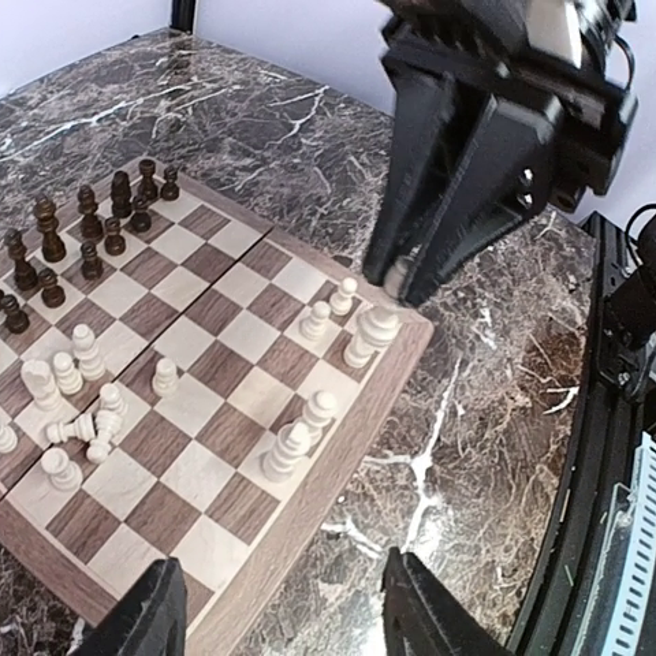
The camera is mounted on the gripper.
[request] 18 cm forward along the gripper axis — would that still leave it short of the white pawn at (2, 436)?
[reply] no
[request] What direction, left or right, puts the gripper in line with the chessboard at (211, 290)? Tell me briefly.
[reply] Hmm, left.
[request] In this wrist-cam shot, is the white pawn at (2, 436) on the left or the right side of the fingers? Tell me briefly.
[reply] Left, as far as I can tell.
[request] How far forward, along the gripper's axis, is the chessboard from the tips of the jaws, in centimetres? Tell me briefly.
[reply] It's 23.5 cm.
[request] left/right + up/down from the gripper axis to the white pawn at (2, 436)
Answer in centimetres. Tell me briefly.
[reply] Shift 14.8 cm left and 5.4 cm down.
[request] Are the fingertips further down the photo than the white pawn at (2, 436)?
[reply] Yes.
